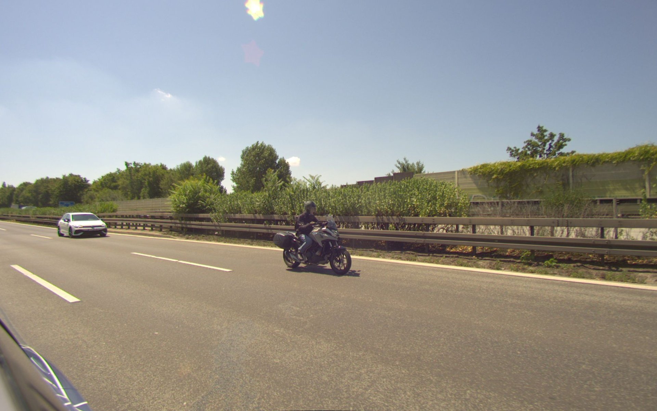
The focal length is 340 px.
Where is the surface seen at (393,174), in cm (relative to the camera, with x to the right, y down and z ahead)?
(727, -299, 3532)

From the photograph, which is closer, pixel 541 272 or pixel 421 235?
pixel 541 272

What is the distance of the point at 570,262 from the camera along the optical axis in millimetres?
7743

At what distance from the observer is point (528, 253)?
8439 millimetres

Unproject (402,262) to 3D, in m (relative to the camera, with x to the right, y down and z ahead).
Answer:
(2.20, 1.58, 9.55)

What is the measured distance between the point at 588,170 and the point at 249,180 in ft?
161

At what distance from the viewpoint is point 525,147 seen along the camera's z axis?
32.6 metres

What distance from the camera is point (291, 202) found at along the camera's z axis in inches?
533

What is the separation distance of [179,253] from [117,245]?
19.2ft

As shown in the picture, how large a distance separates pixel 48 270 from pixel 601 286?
509 inches

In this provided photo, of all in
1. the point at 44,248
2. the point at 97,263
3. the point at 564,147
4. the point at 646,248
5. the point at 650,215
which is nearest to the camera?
the point at 646,248

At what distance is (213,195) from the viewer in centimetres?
1959

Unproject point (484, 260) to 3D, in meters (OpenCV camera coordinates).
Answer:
(4.16, 1.41, 8.85)

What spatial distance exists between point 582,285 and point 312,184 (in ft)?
31.2

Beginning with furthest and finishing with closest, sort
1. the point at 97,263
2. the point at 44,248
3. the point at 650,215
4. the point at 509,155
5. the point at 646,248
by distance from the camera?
the point at 509,155 > the point at 44,248 > the point at 97,263 > the point at 650,215 > the point at 646,248

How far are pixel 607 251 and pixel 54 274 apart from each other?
12.7 meters

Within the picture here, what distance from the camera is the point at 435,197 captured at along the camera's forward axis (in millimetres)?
10459

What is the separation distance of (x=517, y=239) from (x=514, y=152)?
27.4 m

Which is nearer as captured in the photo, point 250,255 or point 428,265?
point 428,265

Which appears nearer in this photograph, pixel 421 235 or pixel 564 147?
pixel 421 235

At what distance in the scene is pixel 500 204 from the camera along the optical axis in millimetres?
10226

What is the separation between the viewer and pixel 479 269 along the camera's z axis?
8.30m

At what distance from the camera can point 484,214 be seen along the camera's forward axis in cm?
989
